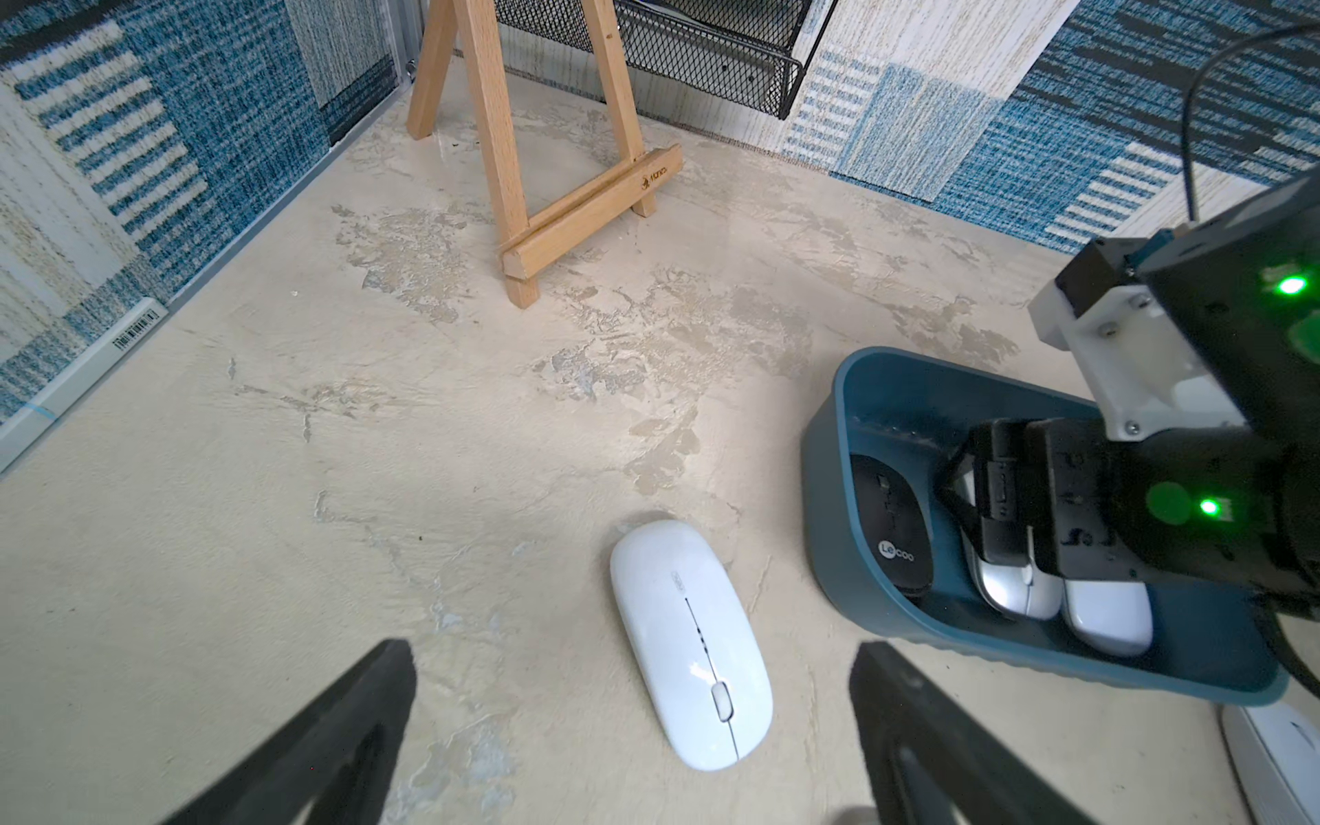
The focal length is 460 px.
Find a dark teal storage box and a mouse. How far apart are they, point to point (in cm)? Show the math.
Dark teal storage box: at (905, 402), depth ≈ 31.9 cm
Mouse: at (676, 597), depth ≈ 22.6 cm
Offset across the image ≈ 18.8 cm
Depth offset = 31.9 − 22.6 = 9.3 cm
Distance = √(offset across the image² + depth offset²) = √(18.8² + 9.3²) = 21.0 cm
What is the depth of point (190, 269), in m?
0.35
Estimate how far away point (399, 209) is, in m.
0.37
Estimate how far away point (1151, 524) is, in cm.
18.3
